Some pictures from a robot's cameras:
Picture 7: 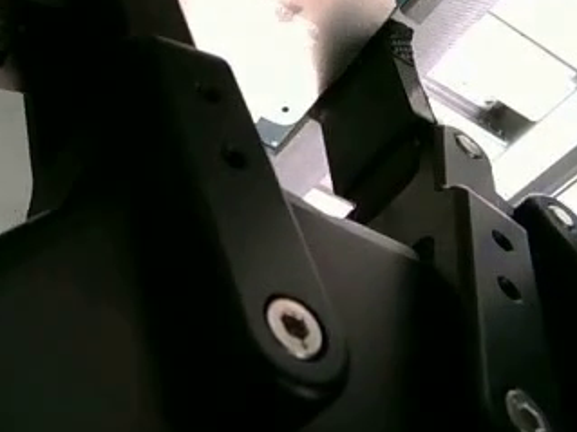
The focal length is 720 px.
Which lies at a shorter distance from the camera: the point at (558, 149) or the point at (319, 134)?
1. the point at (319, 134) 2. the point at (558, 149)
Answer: 1
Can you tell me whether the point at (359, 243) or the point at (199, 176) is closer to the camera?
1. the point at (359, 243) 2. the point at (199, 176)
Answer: 2
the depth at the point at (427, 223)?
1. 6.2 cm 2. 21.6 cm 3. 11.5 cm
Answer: 3
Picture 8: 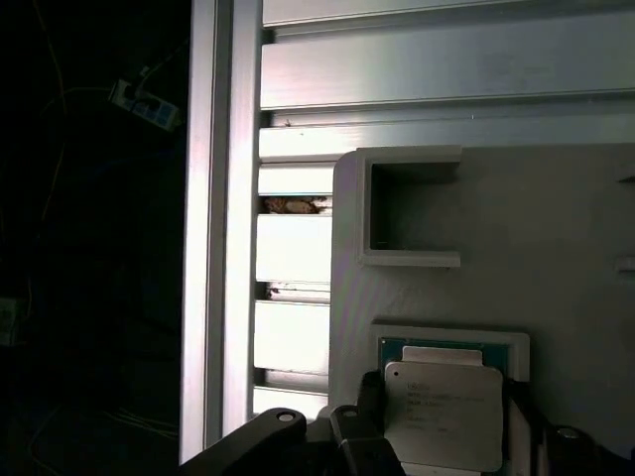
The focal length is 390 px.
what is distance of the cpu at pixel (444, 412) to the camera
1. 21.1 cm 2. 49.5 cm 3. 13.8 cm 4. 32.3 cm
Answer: 3
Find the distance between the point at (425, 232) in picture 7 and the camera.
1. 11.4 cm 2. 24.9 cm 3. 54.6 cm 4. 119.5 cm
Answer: 1
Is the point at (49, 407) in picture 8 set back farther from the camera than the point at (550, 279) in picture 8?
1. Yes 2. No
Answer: 1
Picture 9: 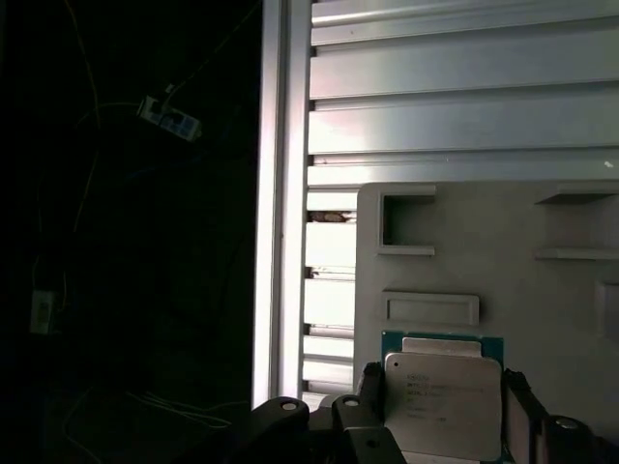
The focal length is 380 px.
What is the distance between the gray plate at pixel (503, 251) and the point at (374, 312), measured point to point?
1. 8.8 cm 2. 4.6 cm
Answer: 1
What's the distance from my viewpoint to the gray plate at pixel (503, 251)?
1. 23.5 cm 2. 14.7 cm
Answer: 1
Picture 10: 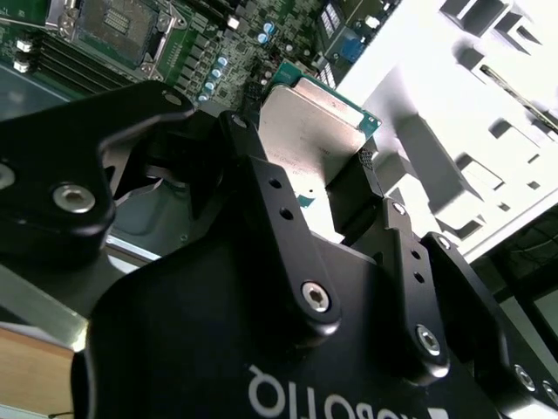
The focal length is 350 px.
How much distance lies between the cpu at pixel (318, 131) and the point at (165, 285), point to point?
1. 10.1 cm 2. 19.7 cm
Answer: 1
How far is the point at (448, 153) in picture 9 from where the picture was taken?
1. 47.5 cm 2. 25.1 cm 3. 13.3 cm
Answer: 2
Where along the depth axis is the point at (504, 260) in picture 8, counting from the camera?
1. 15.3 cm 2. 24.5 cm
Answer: 1
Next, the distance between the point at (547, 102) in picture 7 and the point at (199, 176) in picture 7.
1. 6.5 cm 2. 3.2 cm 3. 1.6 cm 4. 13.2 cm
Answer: 4
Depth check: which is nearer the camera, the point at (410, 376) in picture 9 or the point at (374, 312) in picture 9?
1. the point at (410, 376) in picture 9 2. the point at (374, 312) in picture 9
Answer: 1
